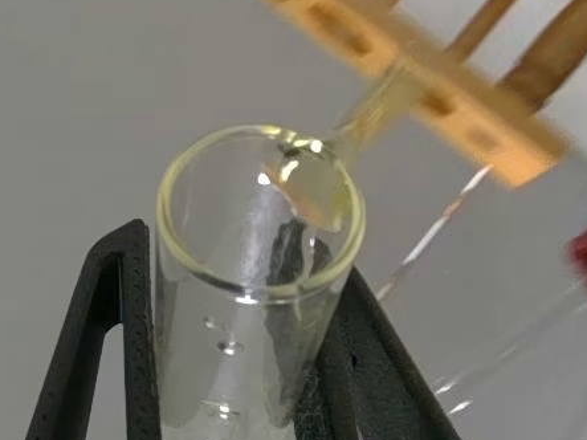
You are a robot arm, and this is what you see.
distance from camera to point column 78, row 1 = 46.4 centimeters
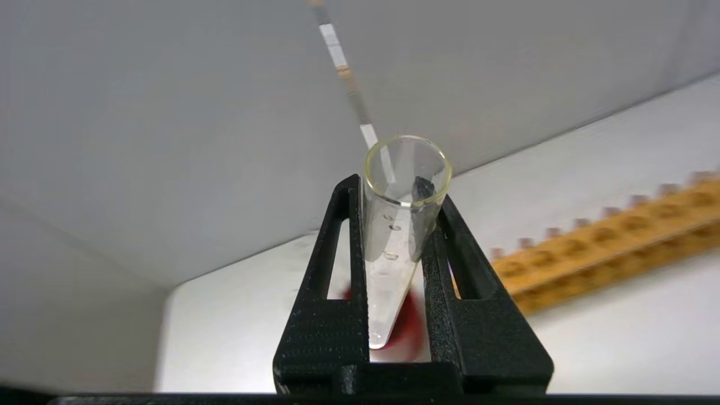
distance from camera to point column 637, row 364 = 33.6 centimeters
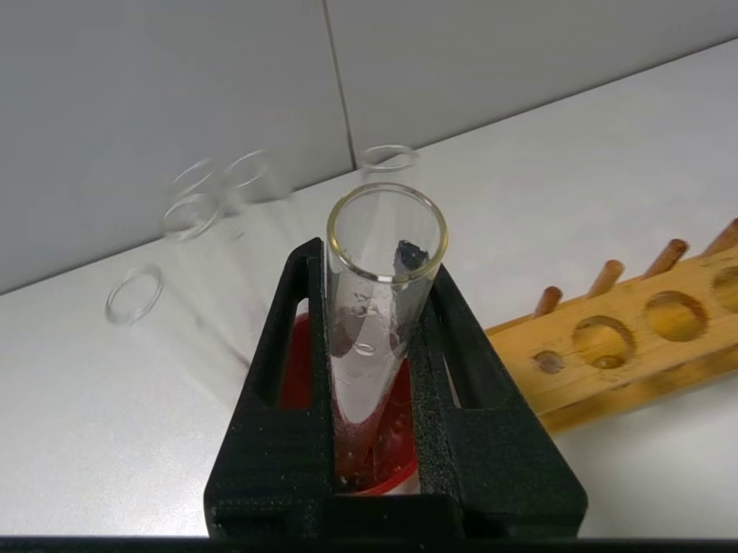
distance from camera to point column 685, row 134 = 35.4 centimeters
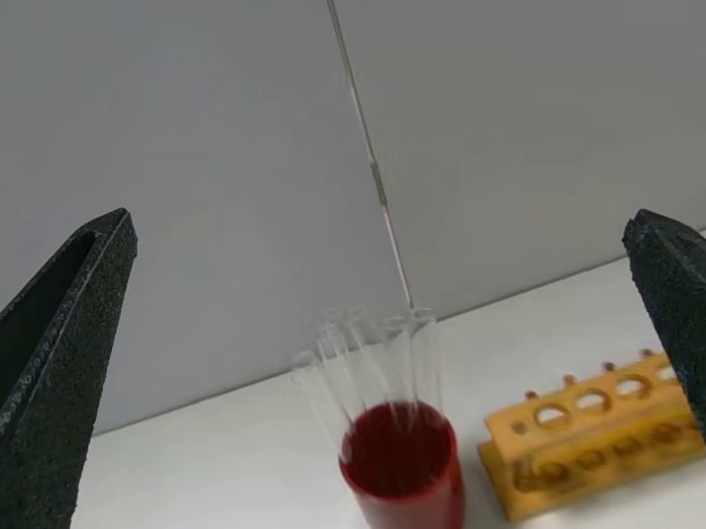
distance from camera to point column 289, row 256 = 55.4 centimeters
